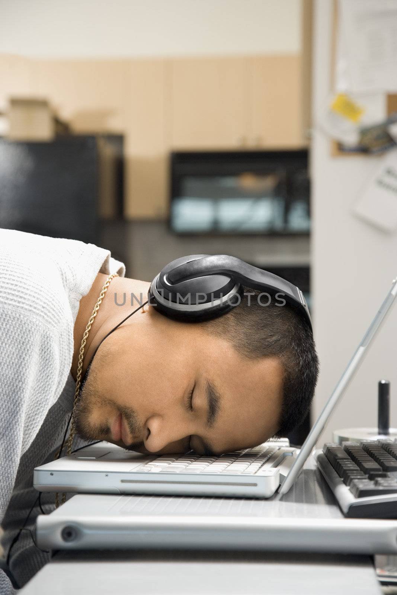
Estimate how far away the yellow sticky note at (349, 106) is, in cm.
187.0
